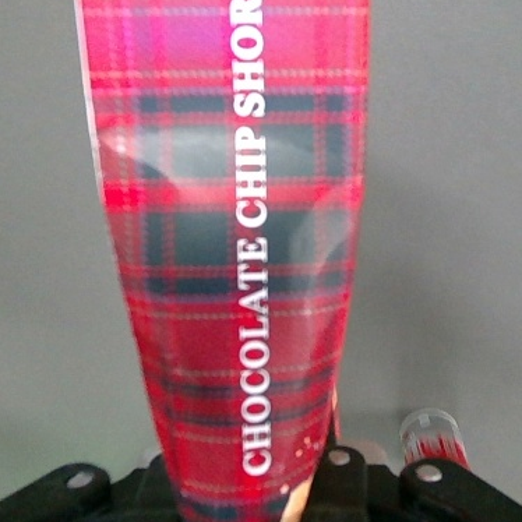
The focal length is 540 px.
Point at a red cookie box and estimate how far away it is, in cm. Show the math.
Location: (232, 215)
Edges: (109, 228), (358, 228)
Size in the image = 358 − 109 = 249 px
Physical size ≈ 3.8 cm
Depth = focal length × physical size ÷ size in the image = 540 × 3.8 ÷ 249 = 8.2 cm
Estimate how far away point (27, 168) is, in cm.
42.1
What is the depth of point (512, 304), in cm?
43.3
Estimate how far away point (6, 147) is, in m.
0.418
